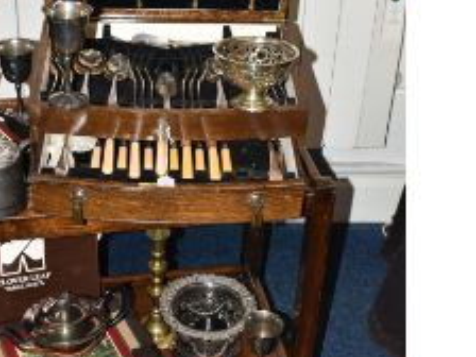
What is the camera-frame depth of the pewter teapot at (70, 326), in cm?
225.6
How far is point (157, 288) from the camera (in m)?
2.439
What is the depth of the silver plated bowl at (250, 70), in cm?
193.5
